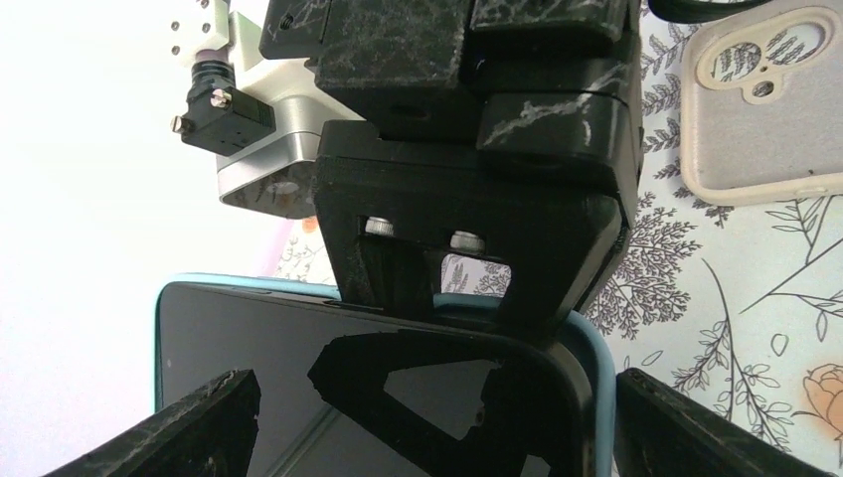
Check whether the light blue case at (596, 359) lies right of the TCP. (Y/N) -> Y.
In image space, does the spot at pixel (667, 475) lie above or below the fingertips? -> The spot at pixel (667, 475) appears below the fingertips in the shot.
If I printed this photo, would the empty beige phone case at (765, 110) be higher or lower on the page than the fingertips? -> The empty beige phone case at (765, 110) is higher in the photo.
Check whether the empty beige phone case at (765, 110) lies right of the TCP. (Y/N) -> Y.
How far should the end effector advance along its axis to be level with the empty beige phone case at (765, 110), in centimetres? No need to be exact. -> Around 9cm forward.
